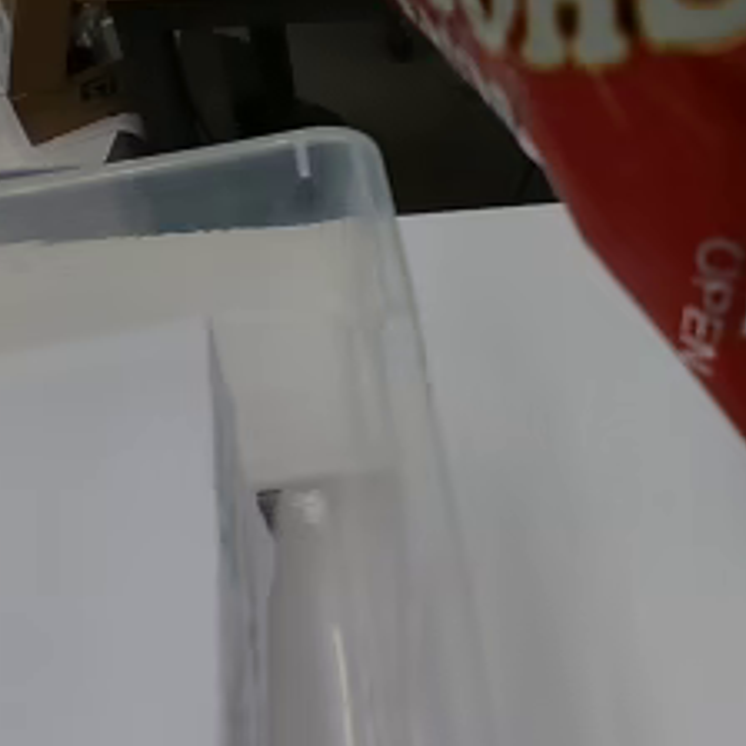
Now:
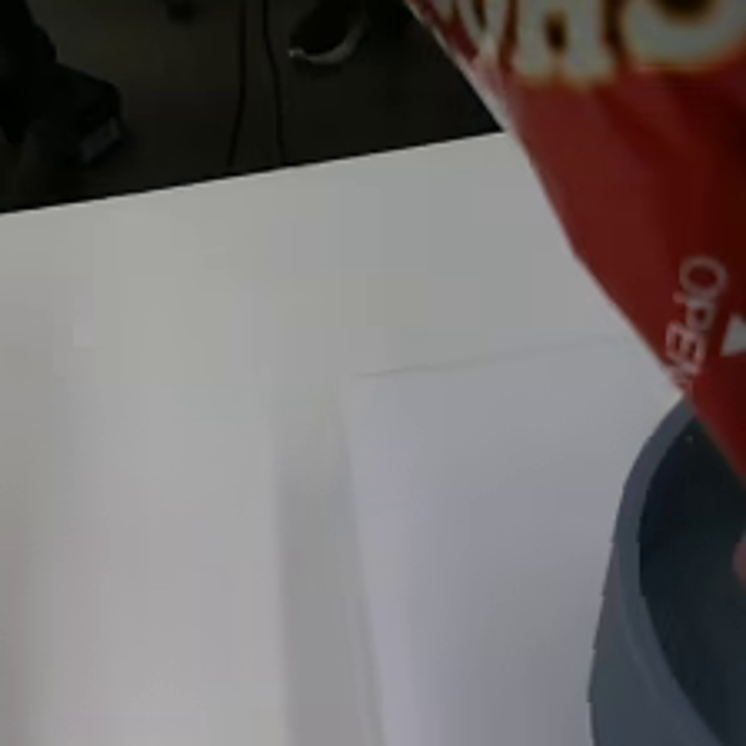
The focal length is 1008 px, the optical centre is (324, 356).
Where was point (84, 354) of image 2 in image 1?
[545, 339]
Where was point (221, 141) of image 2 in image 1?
[440, 178]
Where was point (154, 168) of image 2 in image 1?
hidden
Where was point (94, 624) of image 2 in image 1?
[602, 571]
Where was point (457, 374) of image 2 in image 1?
out of view
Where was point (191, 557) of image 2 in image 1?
[686, 525]
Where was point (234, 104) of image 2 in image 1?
[454, 145]
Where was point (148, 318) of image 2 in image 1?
[600, 313]
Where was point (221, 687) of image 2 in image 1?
[739, 640]
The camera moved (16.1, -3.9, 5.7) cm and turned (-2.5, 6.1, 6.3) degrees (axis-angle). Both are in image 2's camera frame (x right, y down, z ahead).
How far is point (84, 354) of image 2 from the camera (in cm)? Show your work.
Same point in image 1: (545, 339)
Lens distortion: small
Corrected for the turn = (545, 339) rotated by (2.5, -6.1, -6.3) degrees = (430, 278)
Shift in x = 430 - 84 = 346 px
Pixels from centre = 430 - 324 = 106 px
Depth = (focal length * move right - pixels from centre * move ahead) / shift = (1008 * 16.1 - 106 * 5.7) / 346 = (16228.8 - 604.2) / 346 = 15624.6 / 346 = 45.2 cm
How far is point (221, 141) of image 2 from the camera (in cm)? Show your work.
Same point in image 1: (440, 178)
Lens distortion: small
Corrected for the turn = (440, 178) rotated by (2.5, -6.1, -6.3) degrees = (310, 128)
Shift in x = 310 - 221 = 89 px
Pixels from centre = 310 - 324 = -14 px
Depth = (focal length * move right - pixels from centre * move ahead) / shift = (1008 * 16.1 - (-14) * 5.7) / 89 = (16228.8 - (-79.8)) / 89 = 16308.6 / 89 = 183.2 cm
